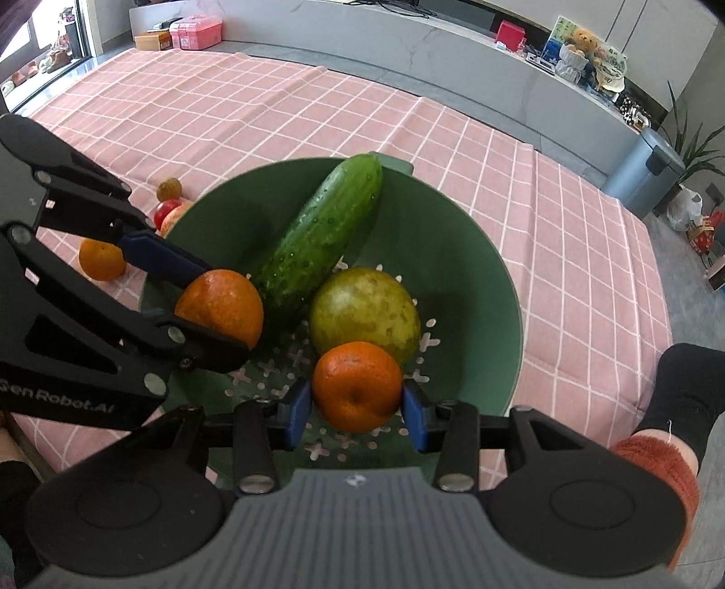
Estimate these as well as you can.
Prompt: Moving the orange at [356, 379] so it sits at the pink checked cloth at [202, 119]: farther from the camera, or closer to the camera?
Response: farther

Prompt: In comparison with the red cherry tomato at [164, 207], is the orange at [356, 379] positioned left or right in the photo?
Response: right

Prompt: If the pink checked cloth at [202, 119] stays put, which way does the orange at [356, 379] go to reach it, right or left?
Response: left

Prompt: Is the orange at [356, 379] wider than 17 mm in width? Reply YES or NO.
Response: YES

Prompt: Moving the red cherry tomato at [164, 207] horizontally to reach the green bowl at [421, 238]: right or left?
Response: right

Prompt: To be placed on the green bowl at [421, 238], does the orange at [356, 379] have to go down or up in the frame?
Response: up

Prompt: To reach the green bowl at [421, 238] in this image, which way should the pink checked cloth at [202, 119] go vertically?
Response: down

